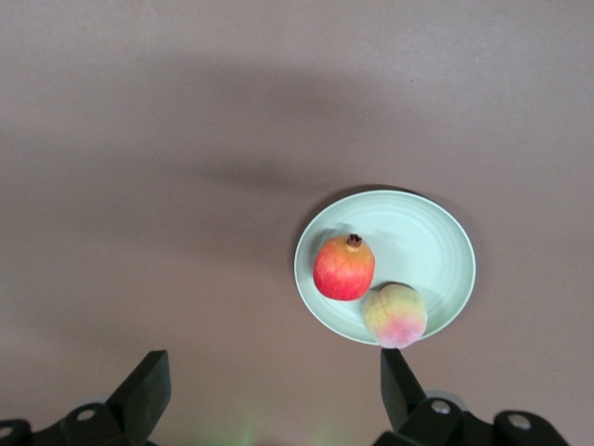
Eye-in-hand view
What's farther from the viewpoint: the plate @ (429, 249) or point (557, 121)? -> The farther one is the plate @ (429, 249).
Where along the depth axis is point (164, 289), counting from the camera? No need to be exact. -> Its depth is about 56 cm.
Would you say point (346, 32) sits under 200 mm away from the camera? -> No.
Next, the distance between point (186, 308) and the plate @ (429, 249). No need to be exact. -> roughly 38 cm
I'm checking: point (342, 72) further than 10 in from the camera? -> Yes.
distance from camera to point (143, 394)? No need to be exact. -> Maybe 12 cm.
